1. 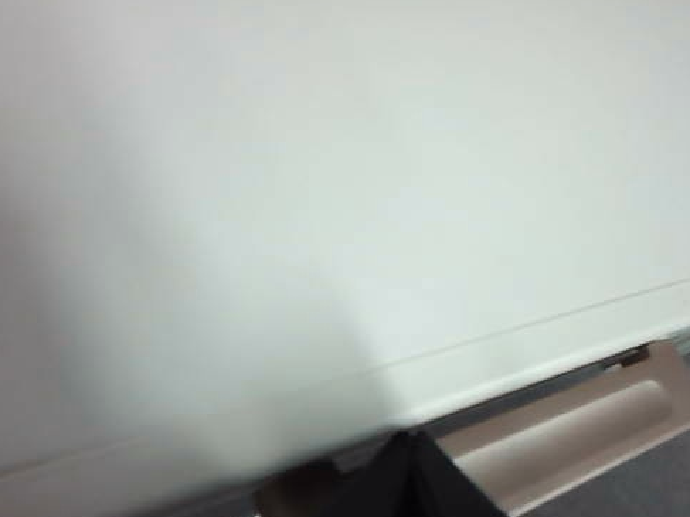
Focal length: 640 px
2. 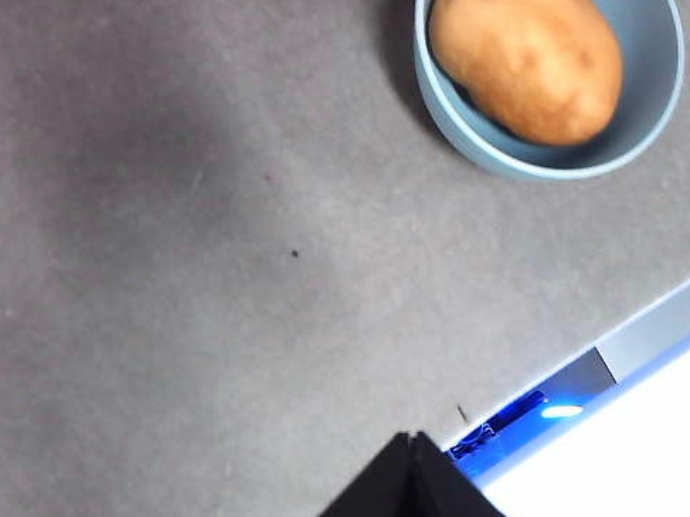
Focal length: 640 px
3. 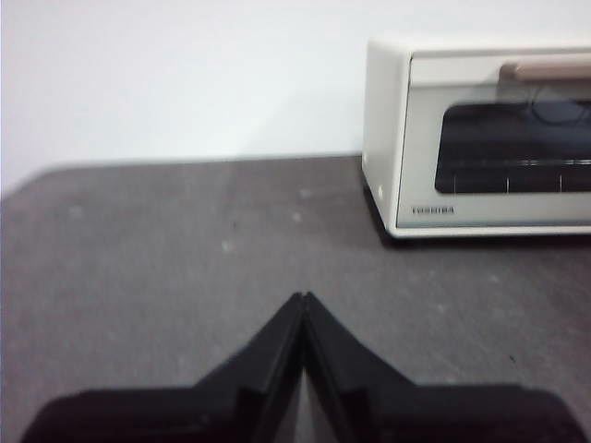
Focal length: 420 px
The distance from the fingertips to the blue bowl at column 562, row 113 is 35.2 centimetres.
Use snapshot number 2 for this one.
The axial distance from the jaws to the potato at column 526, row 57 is 18.6 centimetres.
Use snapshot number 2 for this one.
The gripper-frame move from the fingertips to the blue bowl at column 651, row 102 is 10.6 centimetres to the right, 6.3 centimetres up and 19.9 centimetres forward.
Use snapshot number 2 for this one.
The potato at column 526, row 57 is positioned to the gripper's right.
